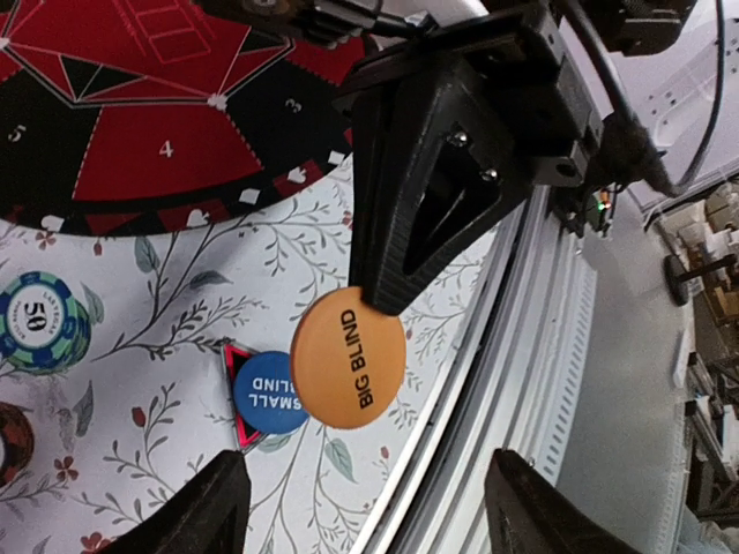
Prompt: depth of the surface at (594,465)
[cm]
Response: 34.3 cm

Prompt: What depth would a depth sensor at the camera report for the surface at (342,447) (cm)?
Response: 23.1 cm

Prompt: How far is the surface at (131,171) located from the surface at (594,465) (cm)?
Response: 50.2 cm

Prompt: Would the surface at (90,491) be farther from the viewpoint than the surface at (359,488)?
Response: no

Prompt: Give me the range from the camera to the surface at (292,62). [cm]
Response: 32.1 cm

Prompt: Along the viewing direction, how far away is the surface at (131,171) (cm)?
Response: 21.9 cm

